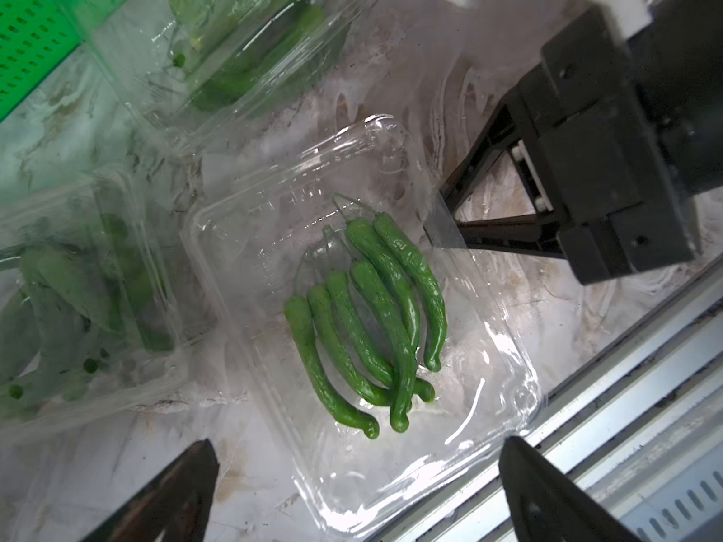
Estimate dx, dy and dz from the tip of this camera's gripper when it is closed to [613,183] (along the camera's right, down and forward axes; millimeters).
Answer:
(72, -76, -7)

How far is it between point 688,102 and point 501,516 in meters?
0.266

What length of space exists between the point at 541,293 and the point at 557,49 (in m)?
0.180

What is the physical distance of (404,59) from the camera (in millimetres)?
230

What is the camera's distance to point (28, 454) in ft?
0.779

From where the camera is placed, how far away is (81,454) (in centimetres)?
23.7

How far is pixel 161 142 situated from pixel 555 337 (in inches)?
12.97

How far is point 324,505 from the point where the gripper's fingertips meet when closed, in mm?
186

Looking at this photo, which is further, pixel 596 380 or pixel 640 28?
pixel 596 380

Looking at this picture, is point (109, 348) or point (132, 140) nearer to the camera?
point (109, 348)

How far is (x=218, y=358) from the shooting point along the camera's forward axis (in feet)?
0.768

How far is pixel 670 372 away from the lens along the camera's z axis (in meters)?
0.228

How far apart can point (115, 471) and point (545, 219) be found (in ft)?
1.102

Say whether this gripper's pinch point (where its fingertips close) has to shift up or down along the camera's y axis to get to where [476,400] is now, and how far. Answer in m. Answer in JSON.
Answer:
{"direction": "down", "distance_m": 0.040}

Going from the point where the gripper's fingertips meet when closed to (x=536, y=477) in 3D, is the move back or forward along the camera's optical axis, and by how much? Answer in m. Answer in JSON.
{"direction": "back", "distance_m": 0.020}

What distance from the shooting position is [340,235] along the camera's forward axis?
0.231 m

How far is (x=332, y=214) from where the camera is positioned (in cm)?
23.2

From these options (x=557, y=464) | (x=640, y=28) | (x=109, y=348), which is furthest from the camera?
(x=557, y=464)

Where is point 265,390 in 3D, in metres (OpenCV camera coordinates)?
(-0.075, 0.087, 0.234)

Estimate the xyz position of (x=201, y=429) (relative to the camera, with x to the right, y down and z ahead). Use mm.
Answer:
(-126, 116, 235)

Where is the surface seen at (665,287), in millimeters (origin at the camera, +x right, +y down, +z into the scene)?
(229, 11, 229)

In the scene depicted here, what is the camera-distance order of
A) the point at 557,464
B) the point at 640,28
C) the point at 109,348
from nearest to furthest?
the point at 640,28 < the point at 109,348 < the point at 557,464

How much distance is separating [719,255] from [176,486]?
35.4cm

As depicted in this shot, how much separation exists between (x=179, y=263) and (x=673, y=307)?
376mm

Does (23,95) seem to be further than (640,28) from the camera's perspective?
Yes

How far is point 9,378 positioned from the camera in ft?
0.659

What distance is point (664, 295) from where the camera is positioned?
0.752 ft
